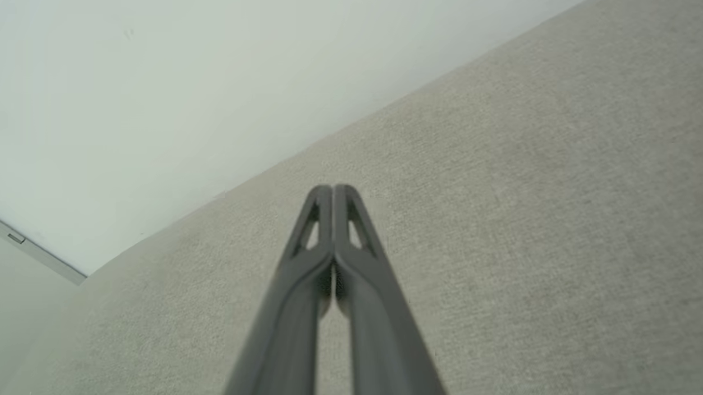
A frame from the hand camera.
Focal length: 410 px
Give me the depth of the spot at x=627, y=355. 181 mm.
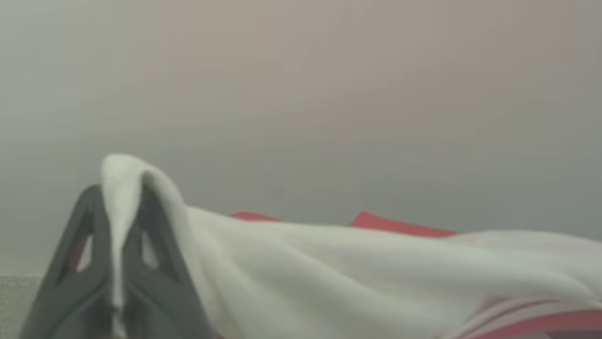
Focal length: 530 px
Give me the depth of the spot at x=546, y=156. 432 mm.
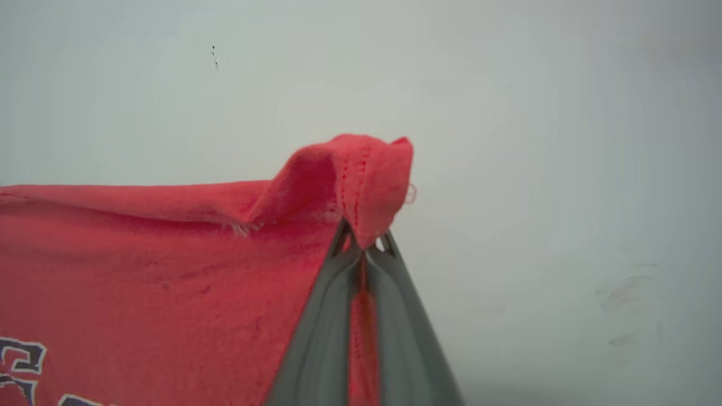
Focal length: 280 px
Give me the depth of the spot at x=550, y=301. 452 mm.
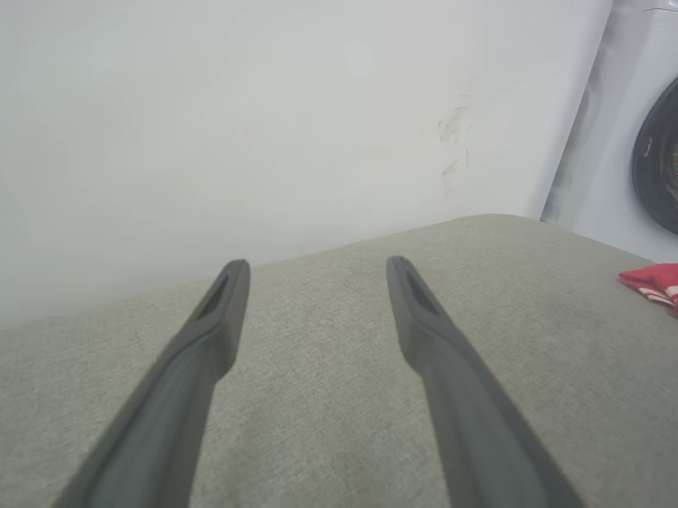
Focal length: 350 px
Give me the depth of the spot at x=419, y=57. 560 mm.
